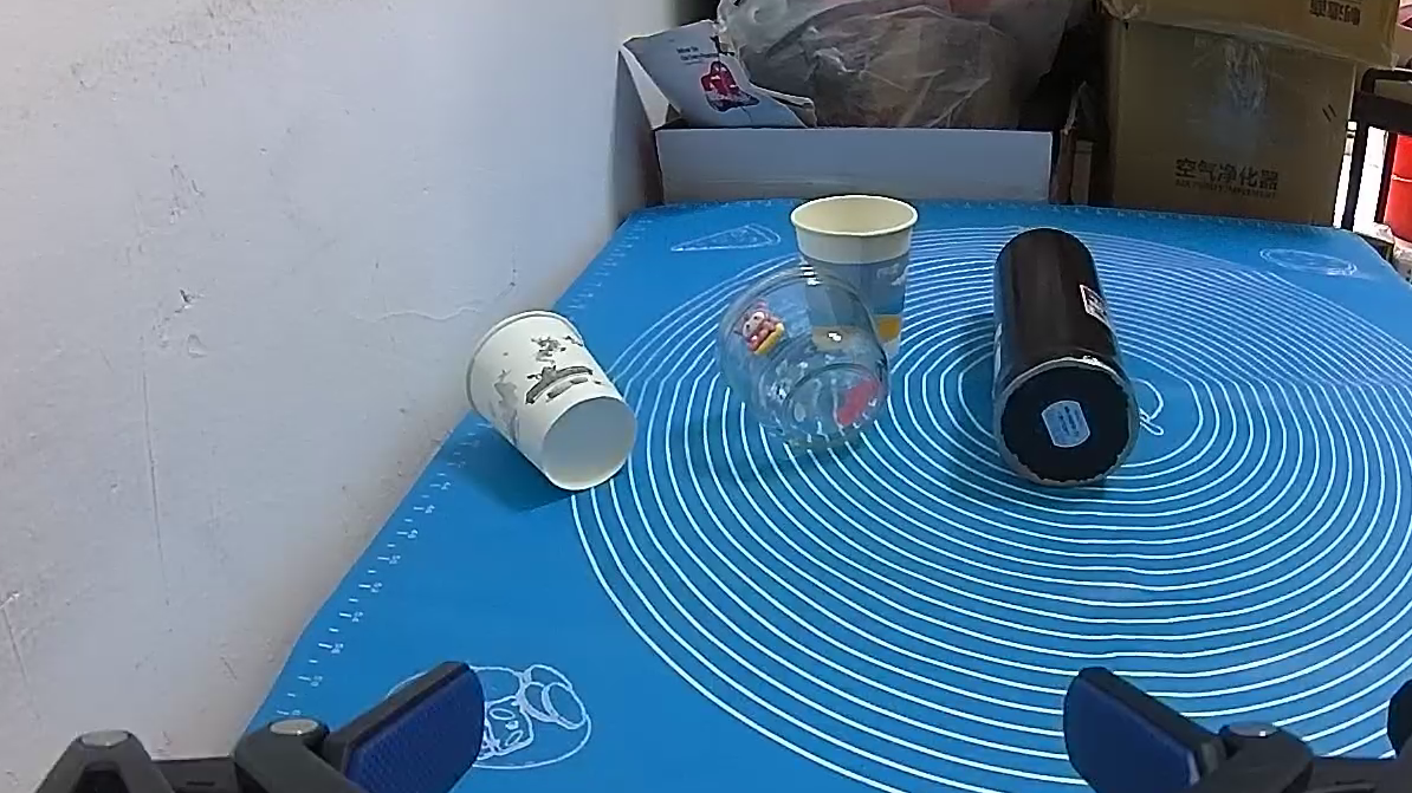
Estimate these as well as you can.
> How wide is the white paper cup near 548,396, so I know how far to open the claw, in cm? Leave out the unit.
5.7
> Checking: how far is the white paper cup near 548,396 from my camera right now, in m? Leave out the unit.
0.394
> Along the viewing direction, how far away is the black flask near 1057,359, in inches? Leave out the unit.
14.4
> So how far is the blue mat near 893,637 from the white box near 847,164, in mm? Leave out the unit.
535
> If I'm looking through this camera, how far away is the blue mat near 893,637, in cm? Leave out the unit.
32.8
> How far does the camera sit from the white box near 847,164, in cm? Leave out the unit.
74.7
